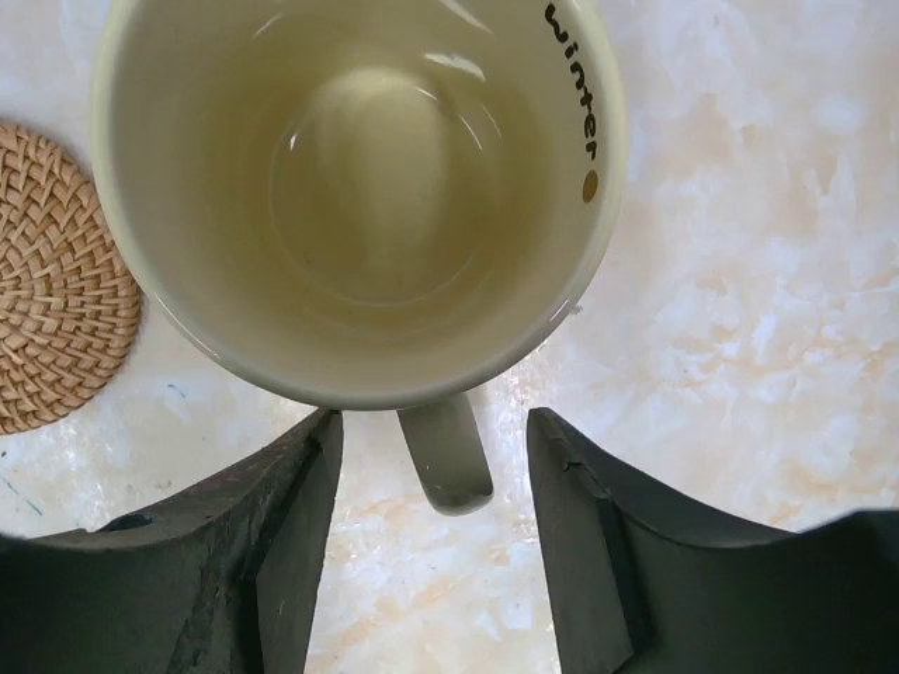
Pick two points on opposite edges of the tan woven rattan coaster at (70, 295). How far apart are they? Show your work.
True size ≈ 8.0 cm
Opposite edges: (70, 159), (70, 412)
Size in pixels = 412 − 159 = 253 px
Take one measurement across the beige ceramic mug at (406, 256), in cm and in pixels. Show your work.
True size ≈ 7.5 cm
Opposite edges: (124, 256), (601, 256)
Size in pixels = 601 − 124 = 477 px
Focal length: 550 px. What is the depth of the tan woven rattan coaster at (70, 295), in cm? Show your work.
Depth = focal length × true size ÷ size in pixels = 550 × 8.0 ÷ 253 = 17.4 cm
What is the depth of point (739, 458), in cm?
21.0
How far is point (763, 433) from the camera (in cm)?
20.9
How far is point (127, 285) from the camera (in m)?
0.173
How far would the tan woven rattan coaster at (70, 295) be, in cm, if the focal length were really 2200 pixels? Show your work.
Depth = focal length × true size ÷ size in pixels = 2200 × 8.0 ÷ 253 = 69.6 cm
